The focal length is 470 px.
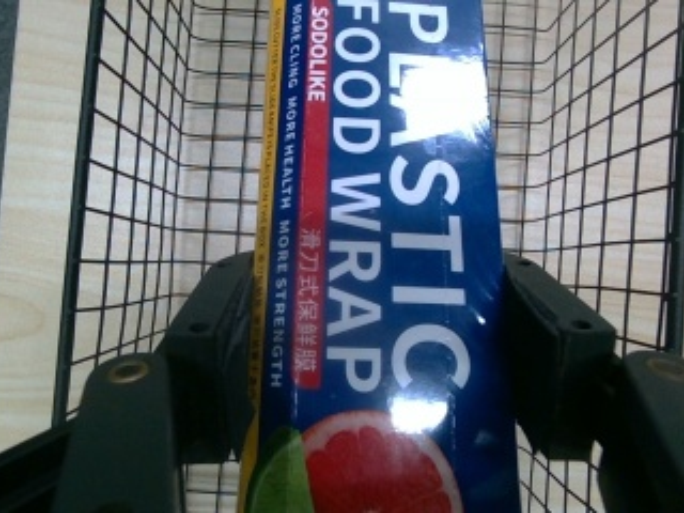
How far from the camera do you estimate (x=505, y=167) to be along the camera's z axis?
0.637 ft

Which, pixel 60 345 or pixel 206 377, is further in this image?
pixel 60 345

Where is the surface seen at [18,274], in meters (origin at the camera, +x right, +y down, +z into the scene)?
(-0.132, 0.007, 0.184)

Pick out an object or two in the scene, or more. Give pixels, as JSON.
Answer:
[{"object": "black wire basket", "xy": [140, 193]}]

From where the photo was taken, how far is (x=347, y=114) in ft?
0.28

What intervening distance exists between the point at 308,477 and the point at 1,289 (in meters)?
0.18

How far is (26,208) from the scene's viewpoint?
185 mm

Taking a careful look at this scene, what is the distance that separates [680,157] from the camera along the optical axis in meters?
0.11

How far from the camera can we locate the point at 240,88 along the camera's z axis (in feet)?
0.61

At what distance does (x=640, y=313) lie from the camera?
19.7 cm

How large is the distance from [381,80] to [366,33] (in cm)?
1.0

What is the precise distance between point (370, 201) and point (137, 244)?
0.13 metres

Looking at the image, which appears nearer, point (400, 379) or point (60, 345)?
point (400, 379)

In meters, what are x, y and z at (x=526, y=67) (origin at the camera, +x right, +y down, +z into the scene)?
(0.077, -0.079, 0.195)

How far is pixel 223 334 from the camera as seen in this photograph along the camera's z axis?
0.07 m

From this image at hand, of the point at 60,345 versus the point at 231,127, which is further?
the point at 231,127

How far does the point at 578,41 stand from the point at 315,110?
0.17 meters

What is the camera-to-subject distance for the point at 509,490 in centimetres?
7.2
